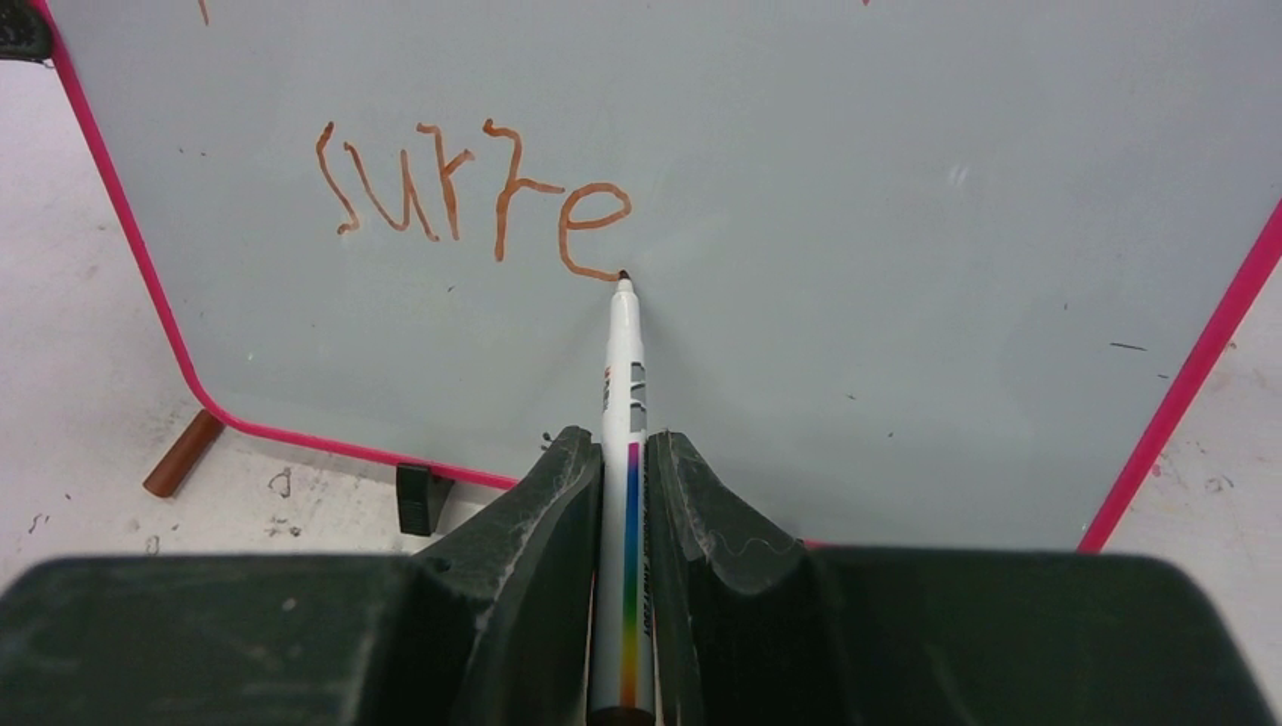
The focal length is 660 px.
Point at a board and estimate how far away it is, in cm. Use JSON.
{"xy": [927, 200], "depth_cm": 16.9}
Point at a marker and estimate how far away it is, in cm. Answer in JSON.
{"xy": [620, 676], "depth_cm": 9.2}
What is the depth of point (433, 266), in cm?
21.8
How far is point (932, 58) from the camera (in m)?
0.152
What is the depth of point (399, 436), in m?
0.264
